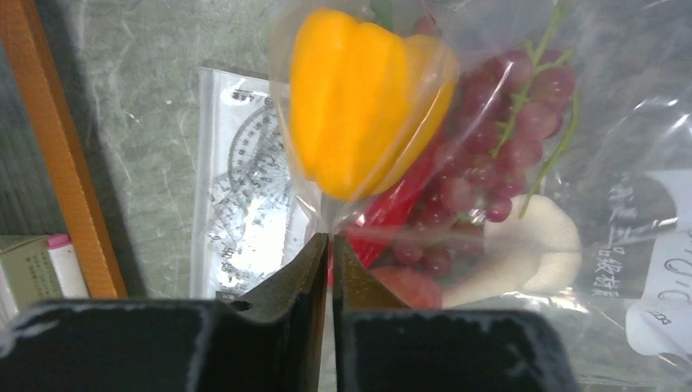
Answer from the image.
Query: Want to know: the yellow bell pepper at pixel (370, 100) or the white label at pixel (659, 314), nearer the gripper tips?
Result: the yellow bell pepper
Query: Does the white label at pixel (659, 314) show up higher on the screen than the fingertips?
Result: no
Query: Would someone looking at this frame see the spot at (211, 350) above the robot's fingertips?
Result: no
